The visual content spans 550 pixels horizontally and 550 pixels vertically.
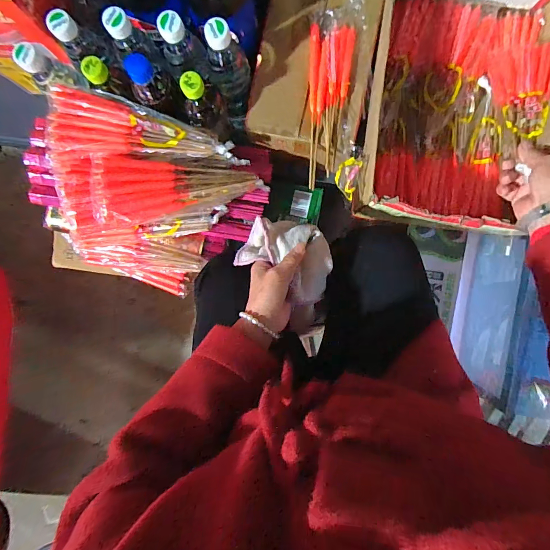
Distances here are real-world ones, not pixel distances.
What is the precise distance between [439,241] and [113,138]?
598 mm

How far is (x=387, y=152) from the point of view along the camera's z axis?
61.0cm

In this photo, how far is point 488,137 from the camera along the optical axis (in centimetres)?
59.7

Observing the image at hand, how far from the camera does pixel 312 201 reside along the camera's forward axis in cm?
65.2

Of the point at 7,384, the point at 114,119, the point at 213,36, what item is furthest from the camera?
the point at 7,384

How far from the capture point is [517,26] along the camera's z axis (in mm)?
601

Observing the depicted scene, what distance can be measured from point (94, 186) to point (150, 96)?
0.152 m

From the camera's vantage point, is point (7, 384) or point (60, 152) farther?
point (7, 384)

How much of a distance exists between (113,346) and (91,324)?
106 millimetres

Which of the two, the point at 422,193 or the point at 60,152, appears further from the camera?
the point at 422,193

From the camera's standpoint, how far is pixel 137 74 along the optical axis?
44.5cm

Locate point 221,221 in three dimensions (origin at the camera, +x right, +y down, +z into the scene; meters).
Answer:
(-0.092, -0.093, 0.580)

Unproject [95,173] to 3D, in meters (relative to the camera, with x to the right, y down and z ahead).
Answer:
(-0.259, -0.147, 0.486)

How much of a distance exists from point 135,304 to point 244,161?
27.73 inches

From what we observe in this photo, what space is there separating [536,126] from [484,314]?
1.573 feet

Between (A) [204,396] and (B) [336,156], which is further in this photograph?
(B) [336,156]

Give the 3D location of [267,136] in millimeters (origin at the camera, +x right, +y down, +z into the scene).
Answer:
(-12, -226, 545)

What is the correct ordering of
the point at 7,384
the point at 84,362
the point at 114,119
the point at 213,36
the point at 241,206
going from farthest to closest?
the point at 84,362, the point at 7,384, the point at 241,206, the point at 114,119, the point at 213,36

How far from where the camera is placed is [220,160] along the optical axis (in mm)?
540

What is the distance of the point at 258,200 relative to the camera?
0.570 m

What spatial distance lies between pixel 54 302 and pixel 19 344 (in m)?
0.122

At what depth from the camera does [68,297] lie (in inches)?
35.08

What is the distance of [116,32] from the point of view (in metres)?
0.456
